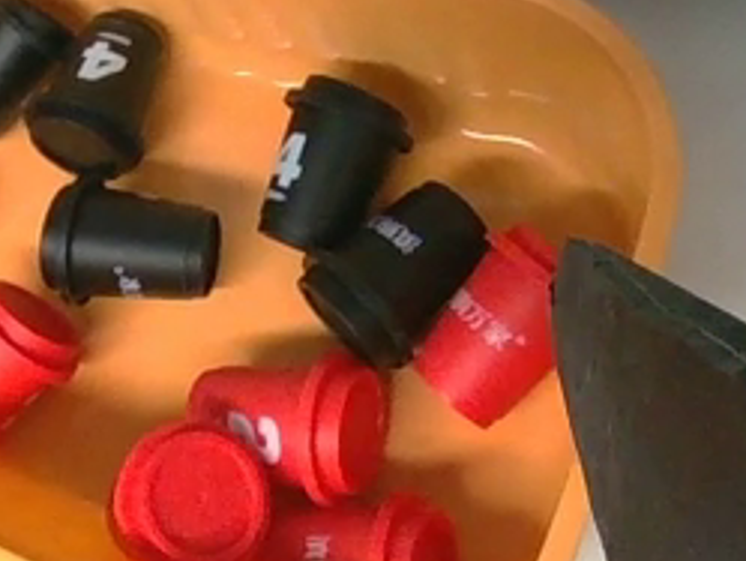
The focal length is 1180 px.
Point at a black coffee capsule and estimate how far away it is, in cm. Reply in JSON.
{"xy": [384, 283], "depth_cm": 28.4}
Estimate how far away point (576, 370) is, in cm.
14.0
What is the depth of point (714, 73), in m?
0.313
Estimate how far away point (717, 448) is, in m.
0.100
